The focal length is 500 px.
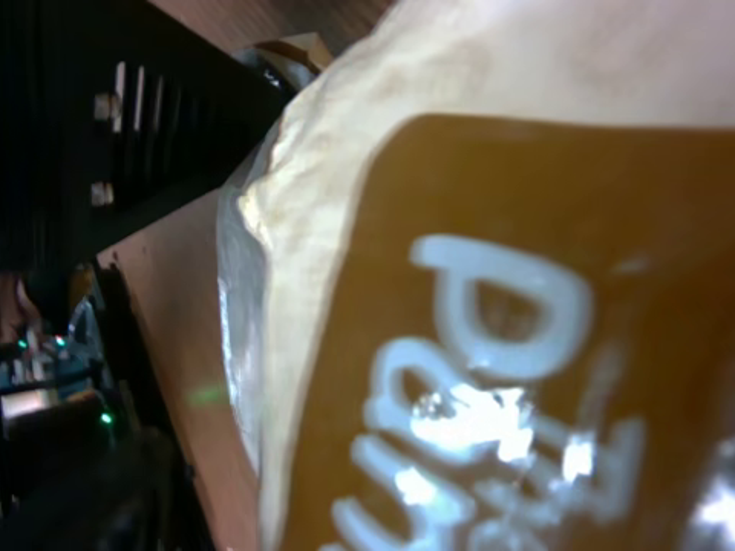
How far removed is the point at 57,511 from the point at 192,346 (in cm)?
24.7

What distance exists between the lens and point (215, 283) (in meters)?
0.260

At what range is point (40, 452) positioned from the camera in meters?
0.317

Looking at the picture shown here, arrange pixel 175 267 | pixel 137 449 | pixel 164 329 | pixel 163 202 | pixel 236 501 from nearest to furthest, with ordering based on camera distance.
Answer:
pixel 137 449 < pixel 163 202 < pixel 236 501 < pixel 175 267 < pixel 164 329

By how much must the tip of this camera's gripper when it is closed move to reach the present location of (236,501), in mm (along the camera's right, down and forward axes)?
(-70, 85, 168)

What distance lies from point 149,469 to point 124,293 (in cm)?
37.0

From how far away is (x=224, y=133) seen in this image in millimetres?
139

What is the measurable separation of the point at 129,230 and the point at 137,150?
22 millimetres

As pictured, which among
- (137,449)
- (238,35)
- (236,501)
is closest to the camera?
(137,449)

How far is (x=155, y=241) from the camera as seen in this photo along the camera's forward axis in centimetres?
33.8

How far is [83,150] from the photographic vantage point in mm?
110

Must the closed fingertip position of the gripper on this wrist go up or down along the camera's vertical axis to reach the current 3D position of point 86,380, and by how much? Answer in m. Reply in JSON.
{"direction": "down", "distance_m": 0.041}

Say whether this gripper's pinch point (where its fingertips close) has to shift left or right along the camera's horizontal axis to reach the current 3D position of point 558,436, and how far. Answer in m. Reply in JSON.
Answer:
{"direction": "right", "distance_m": 0.033}

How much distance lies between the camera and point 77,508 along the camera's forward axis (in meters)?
0.064

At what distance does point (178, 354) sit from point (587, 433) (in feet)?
0.950

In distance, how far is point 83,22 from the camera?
96mm

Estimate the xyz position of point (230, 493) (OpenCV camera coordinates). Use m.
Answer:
(-0.074, 0.119, 0.270)

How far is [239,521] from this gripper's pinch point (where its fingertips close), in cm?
20.6

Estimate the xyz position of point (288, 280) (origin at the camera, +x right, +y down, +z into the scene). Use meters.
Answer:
(-0.019, 0.001, 0.121)

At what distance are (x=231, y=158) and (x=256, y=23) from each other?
80mm

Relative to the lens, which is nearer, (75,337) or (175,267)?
(175,267)

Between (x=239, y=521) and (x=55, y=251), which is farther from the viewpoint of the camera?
(x=239, y=521)

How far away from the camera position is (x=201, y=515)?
0.314m

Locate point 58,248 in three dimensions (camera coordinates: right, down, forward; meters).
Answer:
(-0.073, -0.006, 0.117)

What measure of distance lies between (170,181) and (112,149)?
0.066ft

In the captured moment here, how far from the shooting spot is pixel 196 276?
279mm
